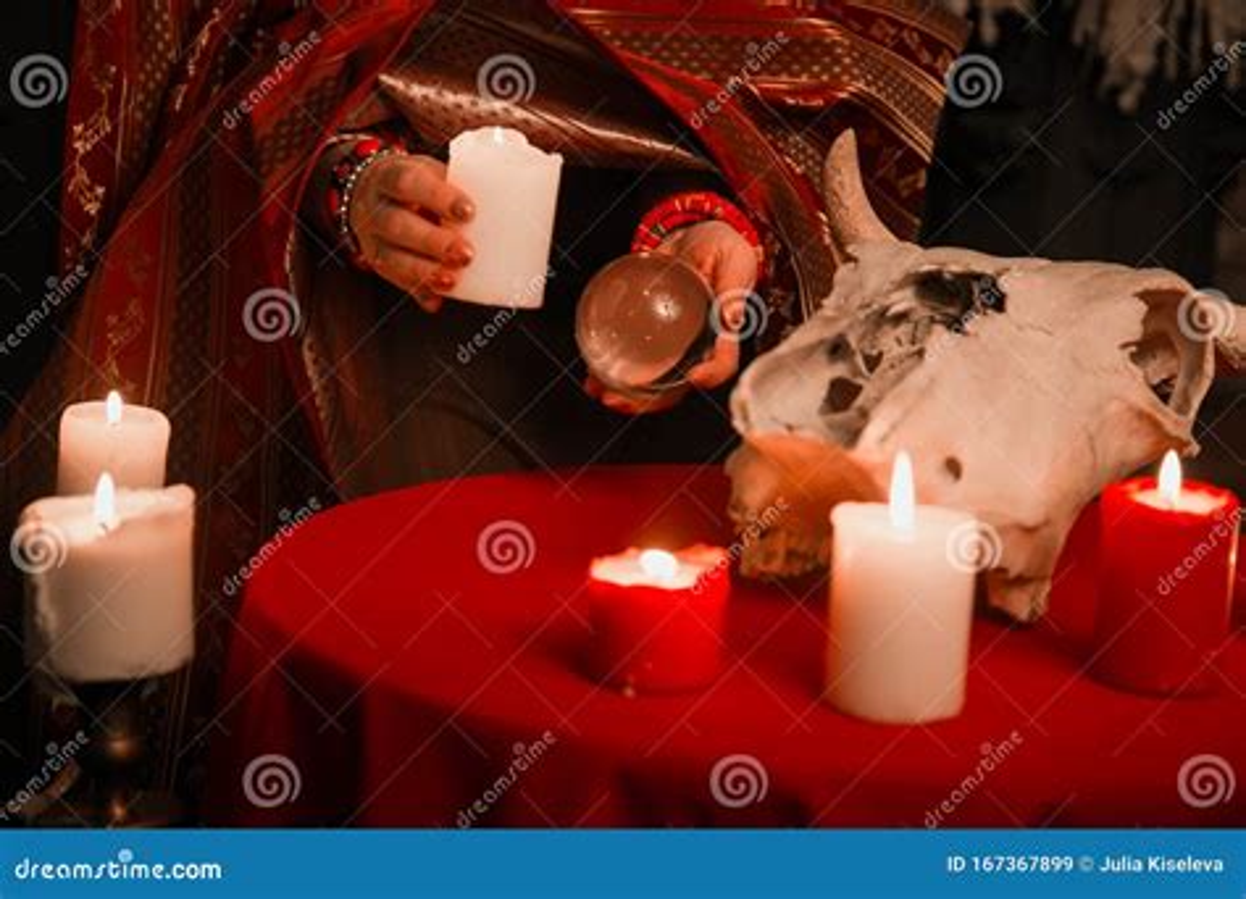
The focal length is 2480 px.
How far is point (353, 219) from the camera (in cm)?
160.4
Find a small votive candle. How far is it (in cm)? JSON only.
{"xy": [658, 619], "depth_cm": 113.6}
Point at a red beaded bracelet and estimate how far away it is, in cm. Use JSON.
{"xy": [348, 185], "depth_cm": 160.4}
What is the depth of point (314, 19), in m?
1.64
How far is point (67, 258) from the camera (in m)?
1.73
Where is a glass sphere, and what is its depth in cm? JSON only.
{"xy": [645, 324], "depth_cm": 144.2}
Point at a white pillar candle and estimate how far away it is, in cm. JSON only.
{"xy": [897, 608], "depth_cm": 111.9}
